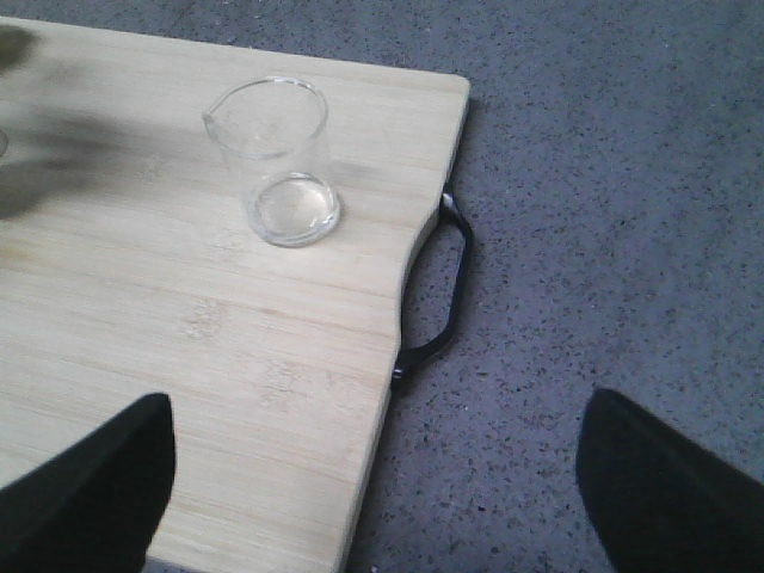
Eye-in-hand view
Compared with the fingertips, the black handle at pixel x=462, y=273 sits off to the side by 4cm right.
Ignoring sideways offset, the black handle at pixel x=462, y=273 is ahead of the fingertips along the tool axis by 15cm.
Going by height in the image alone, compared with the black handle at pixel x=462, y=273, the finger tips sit lower.
